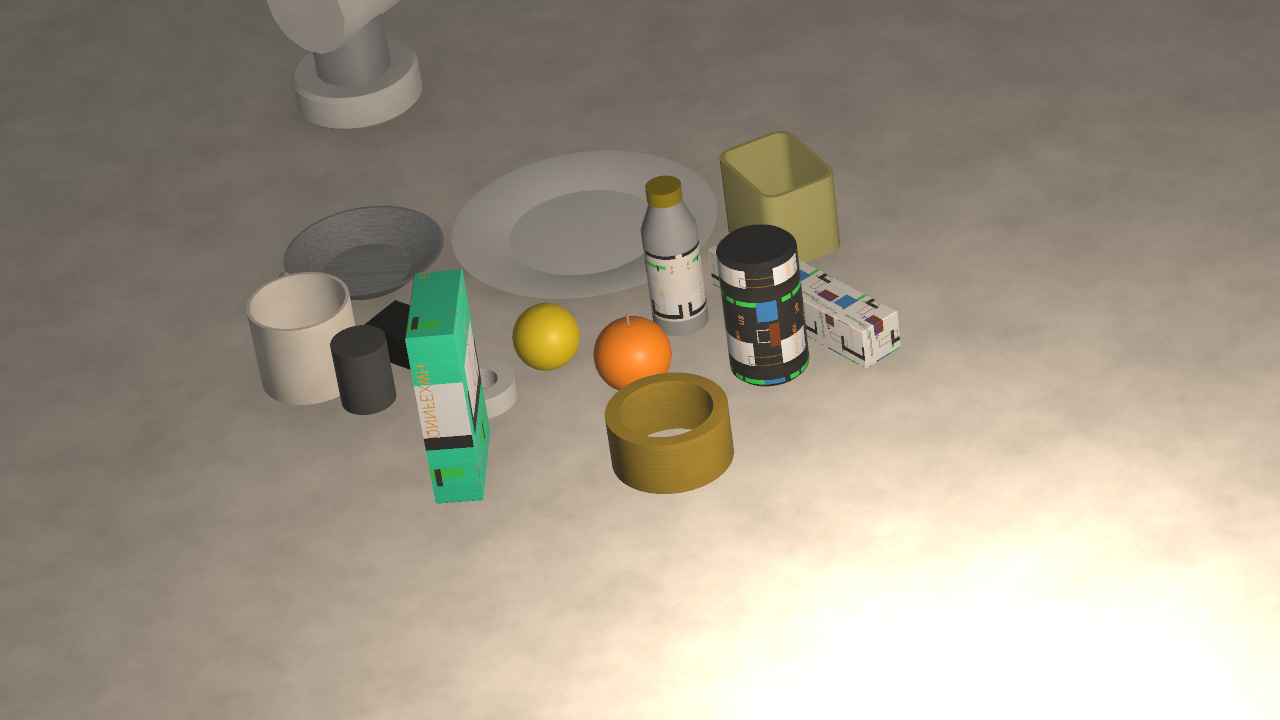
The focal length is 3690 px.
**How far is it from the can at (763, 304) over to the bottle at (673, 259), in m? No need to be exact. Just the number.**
0.1

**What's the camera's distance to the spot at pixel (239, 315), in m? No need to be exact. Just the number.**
3.2

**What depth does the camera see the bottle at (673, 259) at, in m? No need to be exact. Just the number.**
3.1

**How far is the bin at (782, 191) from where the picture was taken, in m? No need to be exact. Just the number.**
3.3

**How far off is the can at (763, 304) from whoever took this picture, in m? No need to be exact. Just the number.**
3.0

